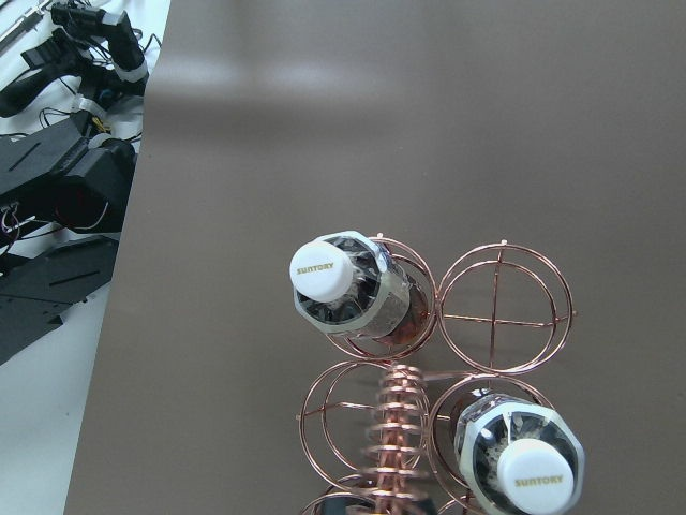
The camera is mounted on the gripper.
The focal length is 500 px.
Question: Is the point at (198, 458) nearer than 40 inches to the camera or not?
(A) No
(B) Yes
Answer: B

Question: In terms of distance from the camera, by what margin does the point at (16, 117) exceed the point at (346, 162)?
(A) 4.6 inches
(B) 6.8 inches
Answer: B

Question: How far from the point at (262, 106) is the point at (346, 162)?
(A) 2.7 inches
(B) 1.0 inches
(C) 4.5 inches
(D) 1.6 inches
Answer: C

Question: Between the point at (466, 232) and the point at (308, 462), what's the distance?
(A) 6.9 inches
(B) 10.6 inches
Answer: B

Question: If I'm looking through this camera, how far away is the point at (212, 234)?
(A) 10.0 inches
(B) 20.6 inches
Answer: B

